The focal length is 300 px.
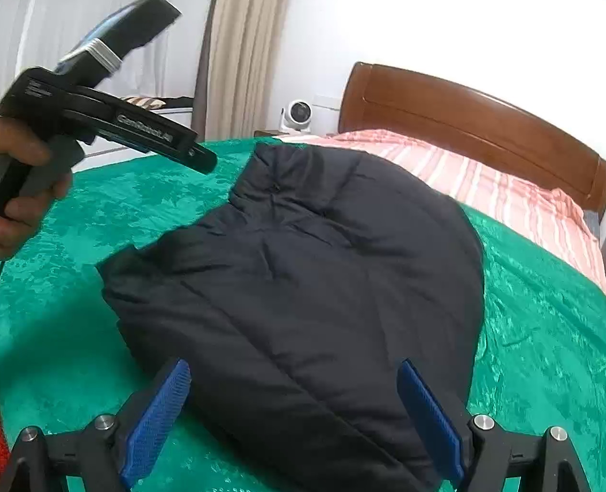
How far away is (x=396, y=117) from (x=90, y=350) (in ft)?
5.890

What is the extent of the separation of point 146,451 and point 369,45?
209.3cm

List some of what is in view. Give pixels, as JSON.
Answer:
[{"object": "folded black puffer jacket", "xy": [302, 277]}]

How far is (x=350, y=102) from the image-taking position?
170.2cm

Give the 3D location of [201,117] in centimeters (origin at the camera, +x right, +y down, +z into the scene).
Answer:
(-65.3, -86.4, 172.0)

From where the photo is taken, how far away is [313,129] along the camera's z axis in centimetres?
197.9

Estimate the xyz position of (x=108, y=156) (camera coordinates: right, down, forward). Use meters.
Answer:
(-1.132, -0.563, 1.406)

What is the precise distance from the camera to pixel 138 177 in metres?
0.524

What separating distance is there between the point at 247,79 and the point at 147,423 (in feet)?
7.086

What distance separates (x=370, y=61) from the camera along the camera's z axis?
160.1 cm

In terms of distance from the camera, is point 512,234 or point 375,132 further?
point 375,132

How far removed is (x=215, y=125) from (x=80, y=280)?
1.800 metres

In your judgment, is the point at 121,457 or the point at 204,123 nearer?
the point at 121,457

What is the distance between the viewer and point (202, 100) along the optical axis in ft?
5.475

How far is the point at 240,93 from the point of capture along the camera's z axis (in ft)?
5.986

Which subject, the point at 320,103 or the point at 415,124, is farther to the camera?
the point at 320,103

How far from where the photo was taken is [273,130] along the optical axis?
2.120 metres

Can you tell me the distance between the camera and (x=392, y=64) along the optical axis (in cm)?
153.9
